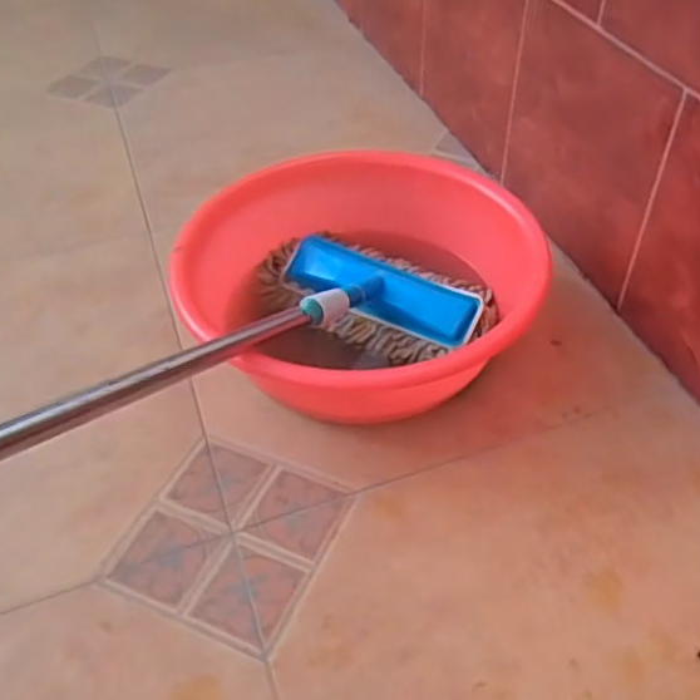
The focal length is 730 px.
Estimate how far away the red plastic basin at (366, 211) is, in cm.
79.9
